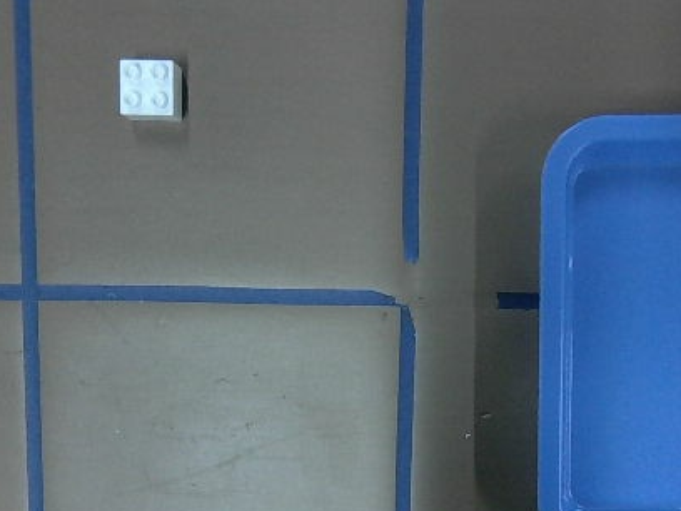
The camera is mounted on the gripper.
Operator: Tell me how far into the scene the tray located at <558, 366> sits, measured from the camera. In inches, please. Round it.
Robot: 18 in
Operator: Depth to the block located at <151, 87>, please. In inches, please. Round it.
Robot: 18 in
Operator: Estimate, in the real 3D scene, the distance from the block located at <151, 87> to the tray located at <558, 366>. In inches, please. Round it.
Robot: 12 in
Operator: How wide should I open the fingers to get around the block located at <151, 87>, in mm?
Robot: 38 mm
